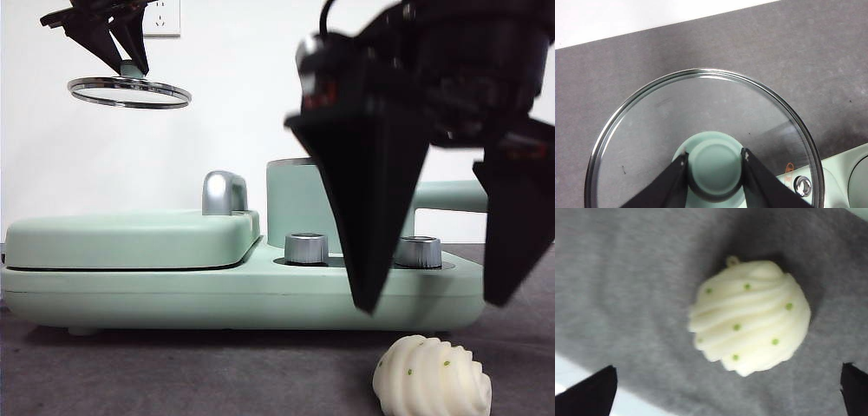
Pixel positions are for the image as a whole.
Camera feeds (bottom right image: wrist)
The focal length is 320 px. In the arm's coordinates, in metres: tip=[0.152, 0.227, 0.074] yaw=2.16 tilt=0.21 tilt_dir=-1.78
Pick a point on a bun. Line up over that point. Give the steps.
Bun: at (748, 316)
Spot straight below the gripper: (738, 351)
Offset right in the image ≈ 0.004 m
Offset up in the image ≈ 0.017 m
Image right, in the arm's axes = (cos(yaw), sin(yaw)) = (cos(2.16), sin(2.16)) = (-0.556, 0.831)
Image up, in the arm's axes = (-sin(yaw), cos(yaw)) = (-0.831, -0.556)
Move = offset right × image right + offset up × image up = 0.004 × (-0.556, 0.831) + 0.017 × (-0.831, -0.556) = (-0.016, -0.006) m
Goal = tip + move = (0.152, 0.227) + (-0.016, -0.006) = (0.136, 0.221) m
Length of the move = √((-0.016)² + (-0.006)²) = 0.017 m
Already lined up (within 0.02 m)? 0.017 < 0.02, so yes
